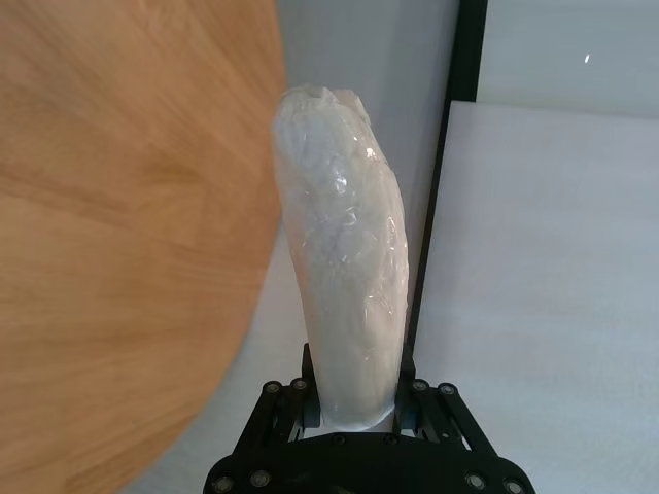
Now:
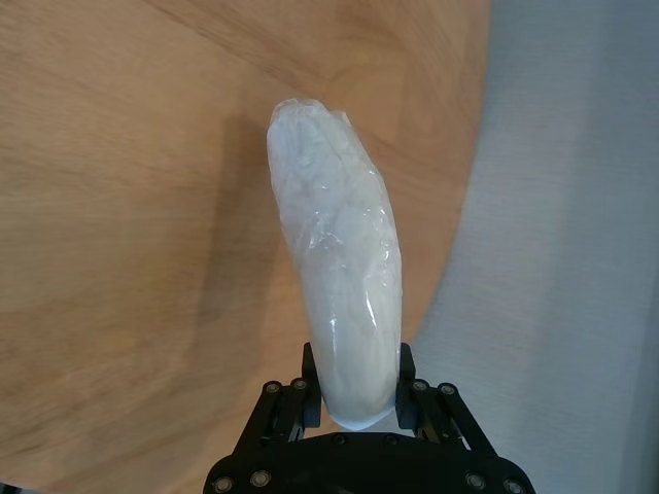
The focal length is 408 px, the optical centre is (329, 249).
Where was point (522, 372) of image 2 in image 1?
hidden
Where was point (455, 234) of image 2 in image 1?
[257, 306]
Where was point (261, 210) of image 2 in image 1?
[70, 308]
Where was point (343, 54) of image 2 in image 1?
[147, 193]
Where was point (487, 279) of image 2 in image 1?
[278, 343]
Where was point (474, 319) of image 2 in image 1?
[267, 377]
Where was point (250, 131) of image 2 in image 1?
[65, 256]
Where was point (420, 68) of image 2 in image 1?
[219, 190]
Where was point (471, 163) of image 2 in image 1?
[271, 249]
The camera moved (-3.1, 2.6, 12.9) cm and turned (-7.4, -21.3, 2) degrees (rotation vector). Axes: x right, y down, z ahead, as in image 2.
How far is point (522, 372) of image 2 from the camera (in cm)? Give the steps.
Same point in image 1: hidden, so can't triangulate
Depth by eye ~ 44.8 cm
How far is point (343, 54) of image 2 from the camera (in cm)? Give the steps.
Same point in image 1: (147, 193)
Lens distortion: small
With the camera's turn undone = (147, 193) rotated by (7.4, 21.3, -2) degrees = (305, 148)
Disparity in y = 148 - 54 = 94 px
Pixels from centre = 148 - 249 = -101 px
Depth = (focal length * move down - pixels from centre * move ahead) / disparity = (408 * 2.6 - (-101) * 12.9) / 94 = (1060.8 - (-1302.9)) / 94 = 2363.7 / 94 = 25.1 cm
